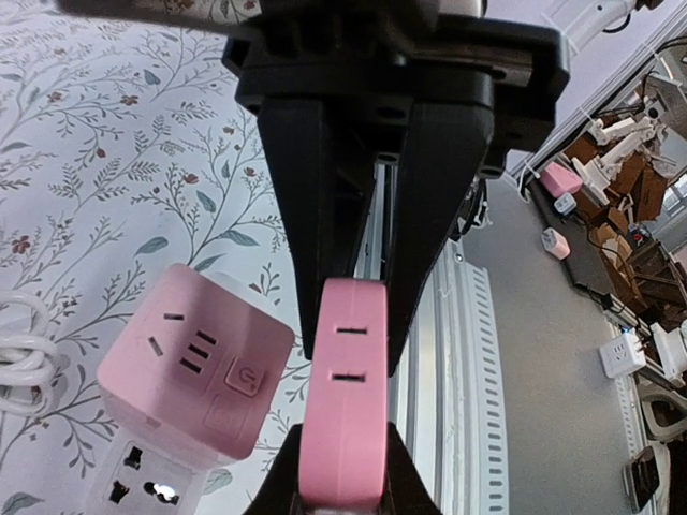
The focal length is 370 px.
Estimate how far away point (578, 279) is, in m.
0.544
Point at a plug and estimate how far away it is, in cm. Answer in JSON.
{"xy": [189, 376], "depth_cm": 11.3}
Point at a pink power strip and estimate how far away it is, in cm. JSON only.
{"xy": [341, 467], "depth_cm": 6.1}
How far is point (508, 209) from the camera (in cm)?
56.1
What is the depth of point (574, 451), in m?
0.321
